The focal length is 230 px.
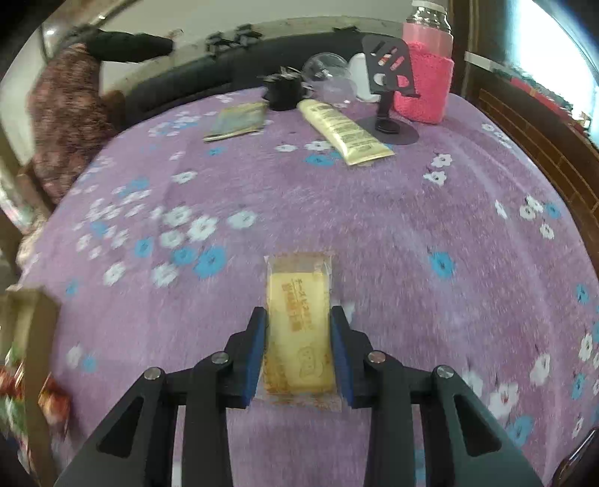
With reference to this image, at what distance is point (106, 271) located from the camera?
0.535ft

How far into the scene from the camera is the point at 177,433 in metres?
0.09

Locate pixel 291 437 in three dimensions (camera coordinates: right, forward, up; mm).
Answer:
(-3, 89, -94)

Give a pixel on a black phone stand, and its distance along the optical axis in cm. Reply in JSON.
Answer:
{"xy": [389, 71], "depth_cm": 18.1}

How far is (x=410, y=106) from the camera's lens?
23.2 cm

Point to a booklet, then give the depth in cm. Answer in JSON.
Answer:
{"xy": [238, 120], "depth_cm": 28.6}

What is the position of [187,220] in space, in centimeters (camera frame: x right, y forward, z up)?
(-9.5, 18.1, 2.8)

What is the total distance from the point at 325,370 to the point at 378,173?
0.543 ft

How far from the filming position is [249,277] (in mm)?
145

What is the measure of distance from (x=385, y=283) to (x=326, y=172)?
11.5cm

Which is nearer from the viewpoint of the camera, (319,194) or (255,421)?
(255,421)

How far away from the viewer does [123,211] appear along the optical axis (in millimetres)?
210

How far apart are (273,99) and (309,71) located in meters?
0.08

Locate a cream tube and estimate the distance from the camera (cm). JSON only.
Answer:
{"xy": [344, 131], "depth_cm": 20.9}

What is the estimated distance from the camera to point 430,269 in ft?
0.43

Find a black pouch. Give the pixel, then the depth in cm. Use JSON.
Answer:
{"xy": [283, 92], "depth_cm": 27.7}

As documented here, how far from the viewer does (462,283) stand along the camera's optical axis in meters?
0.12

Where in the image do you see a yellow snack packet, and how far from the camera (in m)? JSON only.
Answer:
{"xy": [297, 285], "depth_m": 0.126}

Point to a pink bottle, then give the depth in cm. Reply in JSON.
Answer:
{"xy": [425, 75], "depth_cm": 17.9}

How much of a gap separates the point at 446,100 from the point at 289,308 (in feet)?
1.07

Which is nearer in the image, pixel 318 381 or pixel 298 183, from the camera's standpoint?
pixel 318 381

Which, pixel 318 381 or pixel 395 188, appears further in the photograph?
pixel 395 188

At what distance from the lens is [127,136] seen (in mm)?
391
